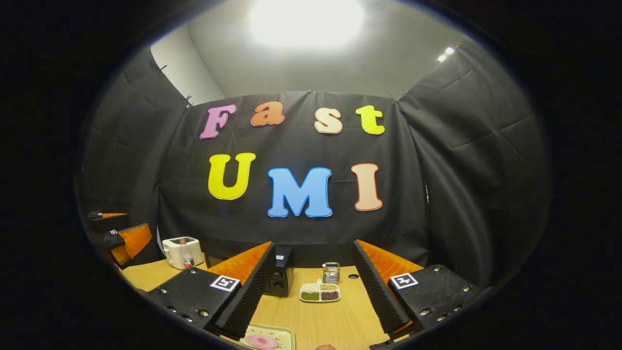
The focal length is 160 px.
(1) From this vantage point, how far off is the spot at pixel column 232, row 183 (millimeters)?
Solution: About 848 mm from the camera.
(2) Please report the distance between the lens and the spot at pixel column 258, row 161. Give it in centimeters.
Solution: I'd say 89.1 cm.
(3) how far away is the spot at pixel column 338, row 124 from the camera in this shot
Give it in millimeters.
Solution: The depth is 962 mm.
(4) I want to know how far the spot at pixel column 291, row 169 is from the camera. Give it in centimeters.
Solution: It's roughly 88.0 cm from the lens.
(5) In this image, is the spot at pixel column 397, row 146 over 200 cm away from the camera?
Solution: nope
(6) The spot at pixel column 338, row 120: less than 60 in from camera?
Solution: yep
